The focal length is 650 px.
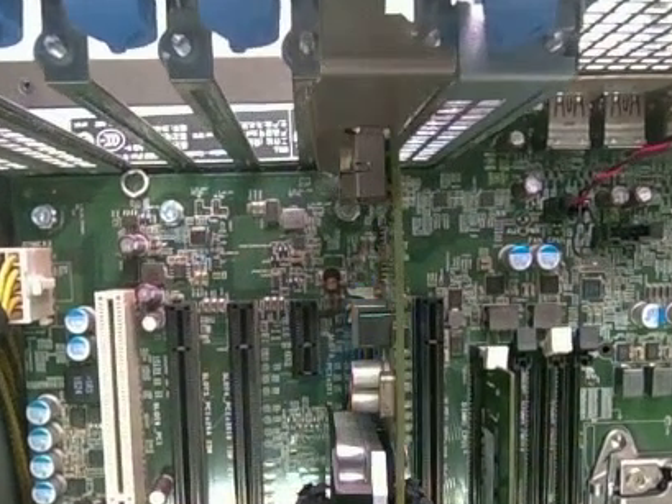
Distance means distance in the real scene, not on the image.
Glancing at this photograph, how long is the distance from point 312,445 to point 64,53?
5.93 inches

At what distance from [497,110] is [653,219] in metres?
0.116

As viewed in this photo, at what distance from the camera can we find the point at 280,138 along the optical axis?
0.173m

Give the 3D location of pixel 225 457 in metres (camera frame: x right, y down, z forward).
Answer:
(-0.037, 0.070, 0.214)

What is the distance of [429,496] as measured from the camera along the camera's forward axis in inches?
8.47

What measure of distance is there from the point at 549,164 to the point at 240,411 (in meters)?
0.132

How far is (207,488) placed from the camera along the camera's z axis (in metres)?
0.213

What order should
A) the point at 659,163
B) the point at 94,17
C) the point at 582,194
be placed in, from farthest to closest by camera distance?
the point at 659,163 → the point at 582,194 → the point at 94,17

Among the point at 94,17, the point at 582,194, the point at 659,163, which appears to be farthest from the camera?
the point at 659,163

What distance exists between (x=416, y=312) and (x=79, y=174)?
0.392 ft

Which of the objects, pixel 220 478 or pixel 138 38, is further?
pixel 220 478

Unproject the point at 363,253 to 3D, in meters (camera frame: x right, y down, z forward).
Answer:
(0.009, 0.001, 0.217)

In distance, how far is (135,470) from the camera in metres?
0.204

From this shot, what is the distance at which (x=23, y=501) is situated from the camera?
21.1cm

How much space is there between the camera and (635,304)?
8.69 inches

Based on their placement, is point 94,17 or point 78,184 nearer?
point 94,17

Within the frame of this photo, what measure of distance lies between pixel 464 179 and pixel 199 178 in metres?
0.087

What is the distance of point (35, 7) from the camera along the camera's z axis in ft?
0.344

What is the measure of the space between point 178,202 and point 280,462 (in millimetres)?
94

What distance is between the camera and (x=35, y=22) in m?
0.106

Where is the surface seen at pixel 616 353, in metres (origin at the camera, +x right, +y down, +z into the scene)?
(0.097, 0.035, 0.220)

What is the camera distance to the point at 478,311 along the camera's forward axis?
0.219 m
